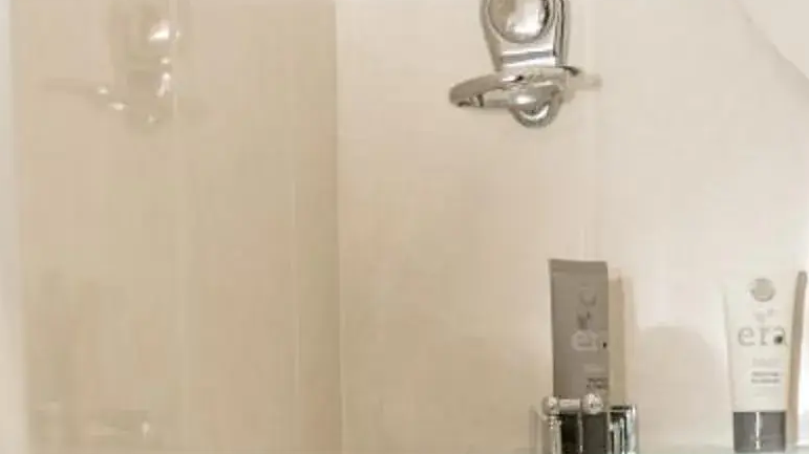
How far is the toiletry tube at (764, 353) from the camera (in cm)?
131.8
